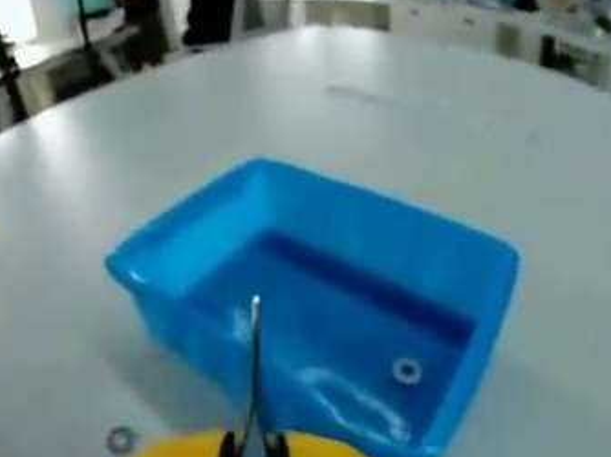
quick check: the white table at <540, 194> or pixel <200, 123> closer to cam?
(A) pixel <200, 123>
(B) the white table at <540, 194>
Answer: (B)
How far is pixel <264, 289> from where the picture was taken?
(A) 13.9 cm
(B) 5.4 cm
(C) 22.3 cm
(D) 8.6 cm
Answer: (C)
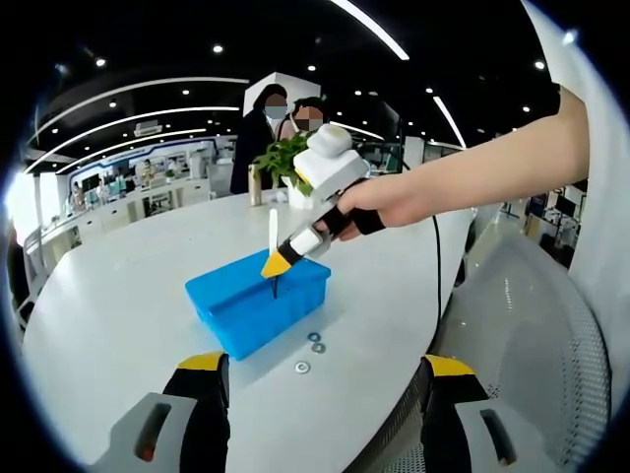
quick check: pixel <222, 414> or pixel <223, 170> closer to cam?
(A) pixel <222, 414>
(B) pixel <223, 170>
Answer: (A)
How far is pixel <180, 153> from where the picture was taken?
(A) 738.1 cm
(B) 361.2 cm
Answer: (B)
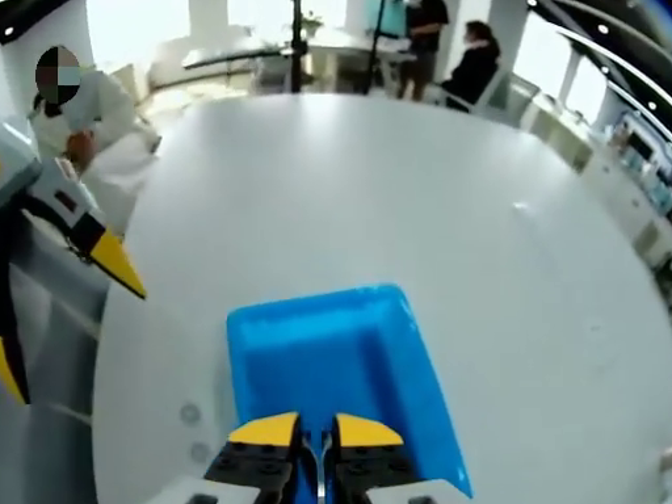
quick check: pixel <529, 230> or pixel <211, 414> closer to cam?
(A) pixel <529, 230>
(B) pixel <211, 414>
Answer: (B)
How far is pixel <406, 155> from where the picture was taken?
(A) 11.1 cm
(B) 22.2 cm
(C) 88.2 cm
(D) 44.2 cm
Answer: (D)
